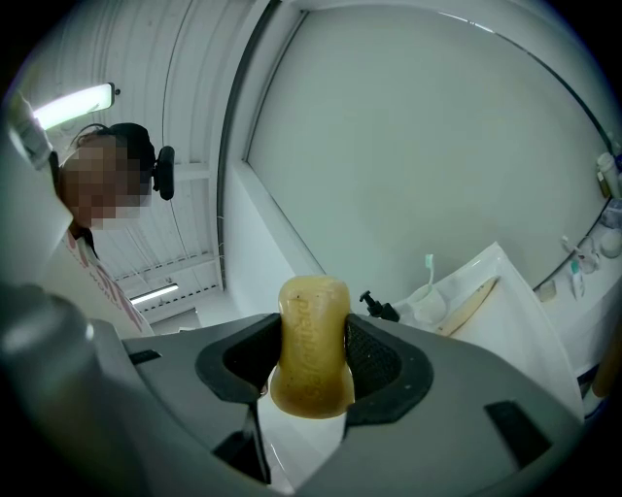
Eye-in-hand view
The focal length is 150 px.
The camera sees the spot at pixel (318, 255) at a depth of 0.94 m.
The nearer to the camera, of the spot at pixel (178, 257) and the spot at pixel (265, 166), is the spot at pixel (265, 166).
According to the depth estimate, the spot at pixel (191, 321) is 3.19 m from the camera.
